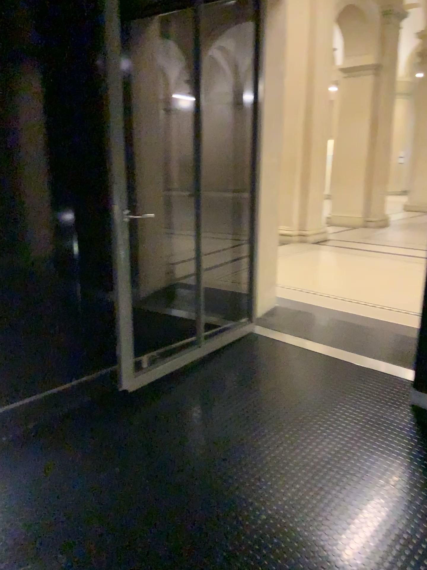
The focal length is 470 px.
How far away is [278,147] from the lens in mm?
4090

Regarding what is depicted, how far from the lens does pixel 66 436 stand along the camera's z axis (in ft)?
8.18

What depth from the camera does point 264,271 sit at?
4281 mm

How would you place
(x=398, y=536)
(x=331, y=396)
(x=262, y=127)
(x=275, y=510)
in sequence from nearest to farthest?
1. (x=398, y=536)
2. (x=275, y=510)
3. (x=331, y=396)
4. (x=262, y=127)

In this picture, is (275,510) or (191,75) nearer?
(275,510)

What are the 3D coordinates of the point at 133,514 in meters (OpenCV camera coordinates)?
(-0.33, 0.98, 1.97)

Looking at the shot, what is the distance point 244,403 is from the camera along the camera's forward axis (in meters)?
2.77

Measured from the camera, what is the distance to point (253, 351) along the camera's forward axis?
3.44 m

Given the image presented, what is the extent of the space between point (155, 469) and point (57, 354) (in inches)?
35.6

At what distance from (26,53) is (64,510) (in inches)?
82.9

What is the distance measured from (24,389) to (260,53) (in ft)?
9.89

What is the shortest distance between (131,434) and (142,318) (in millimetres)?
815

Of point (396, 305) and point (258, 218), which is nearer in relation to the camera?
point (258, 218)

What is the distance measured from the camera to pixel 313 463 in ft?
7.34

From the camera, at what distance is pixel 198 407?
2.74 metres

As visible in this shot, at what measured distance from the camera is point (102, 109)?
2627 mm

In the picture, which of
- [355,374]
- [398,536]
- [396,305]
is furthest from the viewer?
[396,305]

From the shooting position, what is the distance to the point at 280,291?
4.90 metres

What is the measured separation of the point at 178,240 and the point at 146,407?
108cm

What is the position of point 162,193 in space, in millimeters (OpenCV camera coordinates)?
(-329, -556, 3100)

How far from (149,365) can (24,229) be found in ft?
3.72

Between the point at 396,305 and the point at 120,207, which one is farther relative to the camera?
the point at 396,305

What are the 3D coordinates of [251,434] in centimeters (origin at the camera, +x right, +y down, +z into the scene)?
(20, 81, 247)
